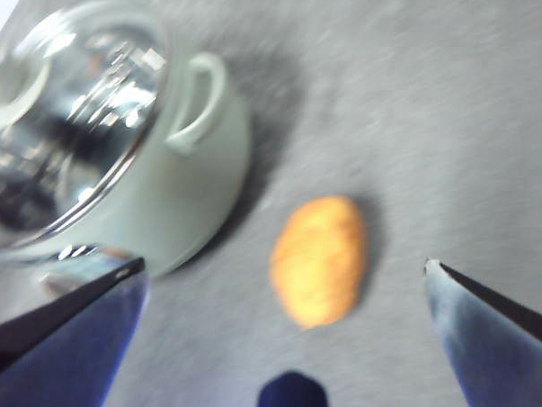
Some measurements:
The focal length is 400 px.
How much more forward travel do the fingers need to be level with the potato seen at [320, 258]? 12.2 centimeters
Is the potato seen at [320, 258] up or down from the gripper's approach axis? Down
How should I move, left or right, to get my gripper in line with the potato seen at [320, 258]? Right
